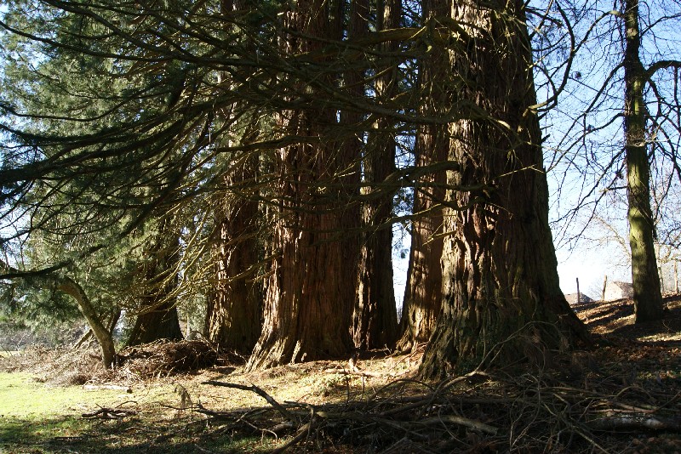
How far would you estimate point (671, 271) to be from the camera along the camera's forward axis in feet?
124

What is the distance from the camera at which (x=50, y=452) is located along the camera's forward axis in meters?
5.26

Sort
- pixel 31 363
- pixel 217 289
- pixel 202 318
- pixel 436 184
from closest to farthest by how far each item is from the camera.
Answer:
1. pixel 436 184
2. pixel 217 289
3. pixel 31 363
4. pixel 202 318

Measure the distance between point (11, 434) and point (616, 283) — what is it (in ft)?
130

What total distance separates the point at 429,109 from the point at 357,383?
3.41m

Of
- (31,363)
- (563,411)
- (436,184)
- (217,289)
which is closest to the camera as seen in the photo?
(563,411)

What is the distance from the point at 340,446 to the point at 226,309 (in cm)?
734

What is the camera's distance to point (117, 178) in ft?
18.3

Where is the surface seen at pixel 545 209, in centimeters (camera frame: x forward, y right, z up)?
(708, 232, 20)

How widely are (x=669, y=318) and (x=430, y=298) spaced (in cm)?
433

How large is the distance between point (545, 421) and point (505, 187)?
2981 millimetres

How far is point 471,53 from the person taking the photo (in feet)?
23.3

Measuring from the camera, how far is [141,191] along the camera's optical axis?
736 cm

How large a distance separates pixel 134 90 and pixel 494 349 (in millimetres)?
4294

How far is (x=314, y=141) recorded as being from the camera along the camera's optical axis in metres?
6.70

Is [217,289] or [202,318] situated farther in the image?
[202,318]

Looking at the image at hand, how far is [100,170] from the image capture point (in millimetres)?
5352

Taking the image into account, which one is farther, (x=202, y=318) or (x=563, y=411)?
(x=202, y=318)

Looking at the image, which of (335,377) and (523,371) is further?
(335,377)

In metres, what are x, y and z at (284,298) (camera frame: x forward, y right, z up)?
(9.67, -0.86, -1.12)

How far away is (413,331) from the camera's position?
30.0 ft

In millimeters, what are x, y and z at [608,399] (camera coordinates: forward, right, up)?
(4727, 2029, -1306)

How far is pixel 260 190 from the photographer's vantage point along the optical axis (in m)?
9.56
